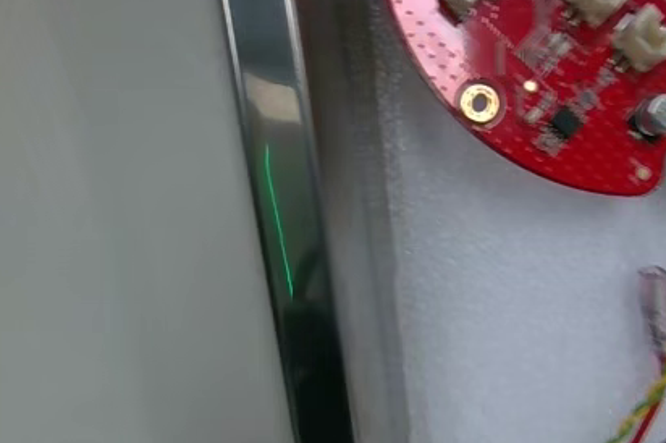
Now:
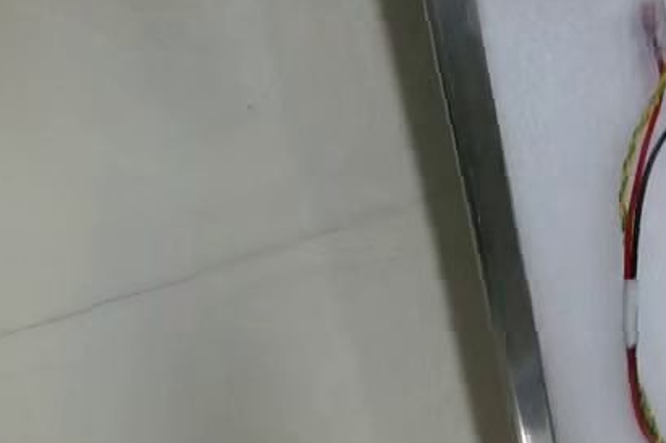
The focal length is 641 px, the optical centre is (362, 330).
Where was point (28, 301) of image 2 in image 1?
out of view
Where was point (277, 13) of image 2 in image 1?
out of view
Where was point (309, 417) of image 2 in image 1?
out of view
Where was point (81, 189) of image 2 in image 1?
out of view
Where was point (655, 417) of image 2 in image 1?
out of view
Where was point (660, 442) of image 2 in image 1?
out of view
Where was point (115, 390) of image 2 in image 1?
out of view
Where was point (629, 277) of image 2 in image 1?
out of view
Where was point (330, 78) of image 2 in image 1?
out of view
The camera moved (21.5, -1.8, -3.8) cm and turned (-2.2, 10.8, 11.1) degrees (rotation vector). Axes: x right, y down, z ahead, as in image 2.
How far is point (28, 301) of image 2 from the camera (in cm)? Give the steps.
Match in image 1: out of view, so can't triangulate
Estimated depth ≈ 18.7 cm
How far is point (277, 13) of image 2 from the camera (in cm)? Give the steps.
Match in image 1: out of view, so can't triangulate
Estimated depth ≈ 17.4 cm
